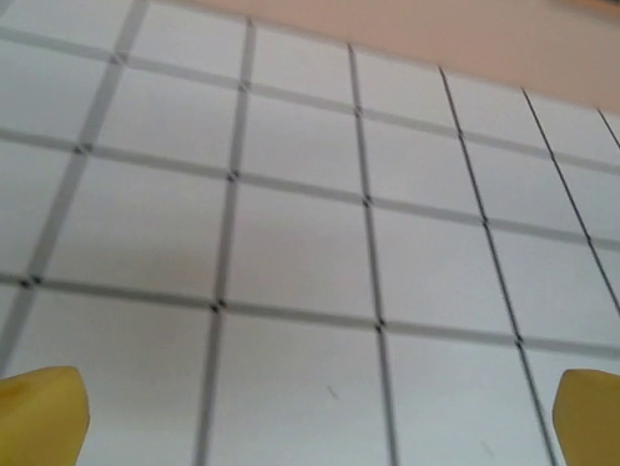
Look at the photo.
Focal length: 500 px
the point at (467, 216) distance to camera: 387 mm
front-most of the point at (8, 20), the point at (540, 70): the point at (8, 20)
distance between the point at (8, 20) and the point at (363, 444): 394 mm
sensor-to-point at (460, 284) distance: 345 mm
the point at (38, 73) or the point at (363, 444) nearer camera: the point at (363, 444)
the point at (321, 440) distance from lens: 258 mm
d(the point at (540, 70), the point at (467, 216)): 232 mm
